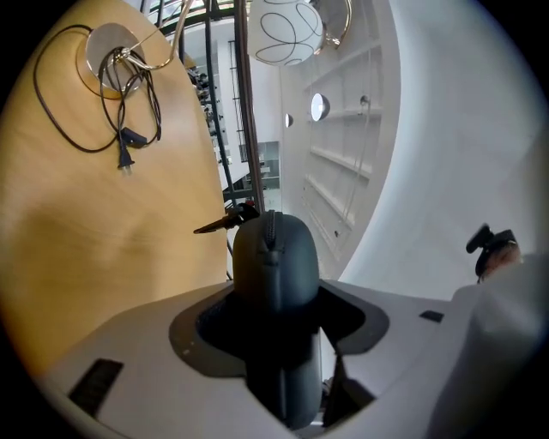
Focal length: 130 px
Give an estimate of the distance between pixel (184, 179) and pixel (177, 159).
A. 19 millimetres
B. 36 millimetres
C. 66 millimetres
C.
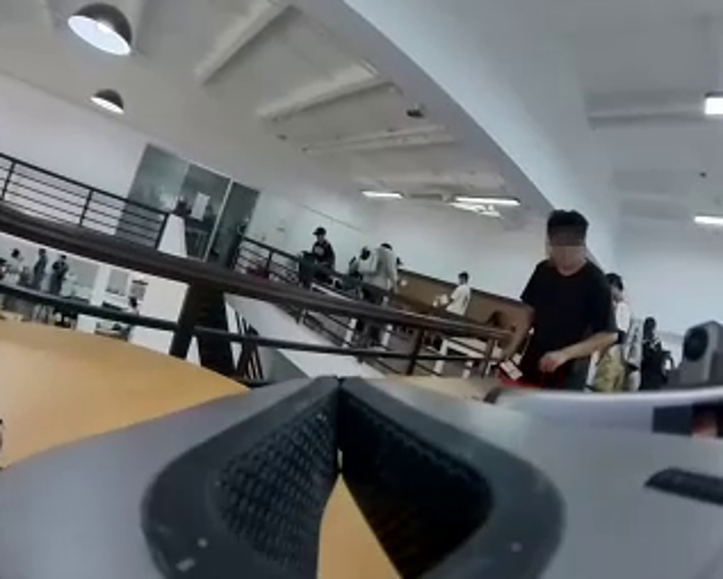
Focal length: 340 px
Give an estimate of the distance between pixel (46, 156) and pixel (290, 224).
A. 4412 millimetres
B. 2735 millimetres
A.
